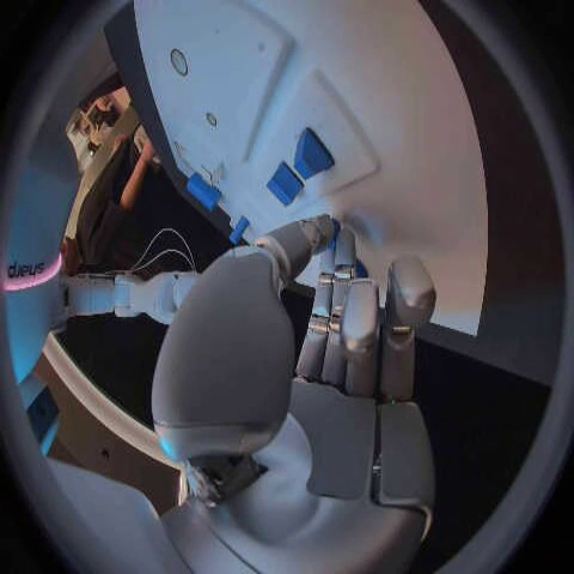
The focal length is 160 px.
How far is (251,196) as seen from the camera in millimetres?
194

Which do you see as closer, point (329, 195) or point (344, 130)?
point (344, 130)

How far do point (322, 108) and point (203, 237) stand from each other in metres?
0.73

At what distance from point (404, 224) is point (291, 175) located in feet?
0.28

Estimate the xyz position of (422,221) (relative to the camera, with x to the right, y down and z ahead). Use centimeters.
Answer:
(8.4, -3.2, 7.8)

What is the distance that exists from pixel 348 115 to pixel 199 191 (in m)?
0.27

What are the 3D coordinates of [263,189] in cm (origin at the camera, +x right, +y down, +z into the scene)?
(-2.7, -8.4, 16.3)

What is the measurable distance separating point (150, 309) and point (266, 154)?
18.12 inches

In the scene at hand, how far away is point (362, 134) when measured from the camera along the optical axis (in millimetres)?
65

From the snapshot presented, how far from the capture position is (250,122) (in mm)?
91

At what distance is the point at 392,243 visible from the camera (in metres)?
0.11

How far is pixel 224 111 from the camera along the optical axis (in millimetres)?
92

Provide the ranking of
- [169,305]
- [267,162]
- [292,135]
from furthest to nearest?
[169,305] > [267,162] > [292,135]

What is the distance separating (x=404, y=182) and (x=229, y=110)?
126 mm

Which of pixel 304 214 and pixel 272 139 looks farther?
pixel 304 214

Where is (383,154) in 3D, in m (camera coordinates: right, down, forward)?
(0.050, -0.056, 0.066)

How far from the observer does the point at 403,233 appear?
0.313 ft

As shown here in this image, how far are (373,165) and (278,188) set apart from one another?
0.213ft

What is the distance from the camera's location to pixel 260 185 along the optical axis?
6.39 inches

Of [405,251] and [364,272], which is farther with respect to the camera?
[364,272]

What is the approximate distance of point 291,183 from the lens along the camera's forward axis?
0.359 feet

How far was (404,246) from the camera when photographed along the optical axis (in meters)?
0.10

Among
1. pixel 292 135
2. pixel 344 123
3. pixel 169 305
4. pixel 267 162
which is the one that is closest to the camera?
pixel 344 123
